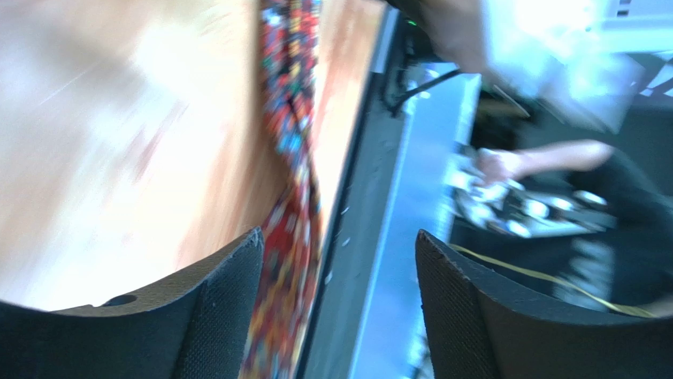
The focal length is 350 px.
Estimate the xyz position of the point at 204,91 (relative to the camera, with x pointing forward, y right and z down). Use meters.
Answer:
(0.205, -0.077, -0.057)

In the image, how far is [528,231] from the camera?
2.893ft

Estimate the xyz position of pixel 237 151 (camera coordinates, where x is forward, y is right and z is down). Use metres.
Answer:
(0.233, -0.066, -0.025)

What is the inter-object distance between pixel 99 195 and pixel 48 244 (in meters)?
0.028

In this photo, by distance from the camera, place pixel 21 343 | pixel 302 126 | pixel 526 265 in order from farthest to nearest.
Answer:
pixel 526 265
pixel 302 126
pixel 21 343

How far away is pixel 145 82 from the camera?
0.571 feet

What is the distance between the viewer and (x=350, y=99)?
1.148ft

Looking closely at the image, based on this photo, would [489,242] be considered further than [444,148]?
Yes

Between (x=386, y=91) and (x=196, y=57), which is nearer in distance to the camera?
(x=196, y=57)

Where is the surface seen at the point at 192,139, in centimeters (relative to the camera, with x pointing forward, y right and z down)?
(20.2, -8.3, -2.9)

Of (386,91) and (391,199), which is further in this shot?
(391,199)

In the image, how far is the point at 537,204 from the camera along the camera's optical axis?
870 mm

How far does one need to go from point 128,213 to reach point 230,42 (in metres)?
0.117

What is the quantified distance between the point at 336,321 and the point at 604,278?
760mm

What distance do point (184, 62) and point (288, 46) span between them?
0.300 feet

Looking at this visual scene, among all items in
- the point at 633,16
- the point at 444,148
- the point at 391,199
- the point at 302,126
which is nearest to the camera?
the point at 302,126

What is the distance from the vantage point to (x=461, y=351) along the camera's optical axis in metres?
0.090

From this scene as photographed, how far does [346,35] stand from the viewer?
1.071 ft

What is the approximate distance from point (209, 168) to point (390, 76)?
26.9 cm

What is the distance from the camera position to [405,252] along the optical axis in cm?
55.6

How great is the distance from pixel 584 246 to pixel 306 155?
0.848m

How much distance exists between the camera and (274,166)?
0.875 ft

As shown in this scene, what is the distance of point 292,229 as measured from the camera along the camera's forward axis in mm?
286
